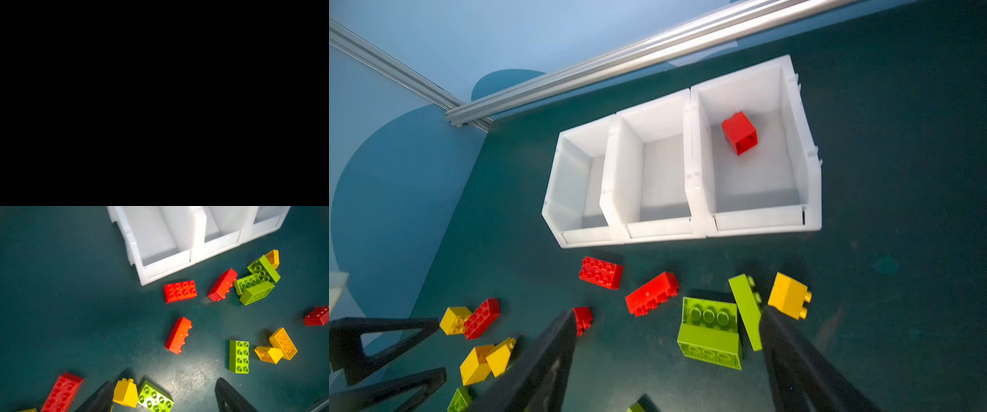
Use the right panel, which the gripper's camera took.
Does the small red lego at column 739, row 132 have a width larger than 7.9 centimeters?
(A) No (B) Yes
A
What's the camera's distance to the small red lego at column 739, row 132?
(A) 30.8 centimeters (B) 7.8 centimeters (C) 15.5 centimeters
A
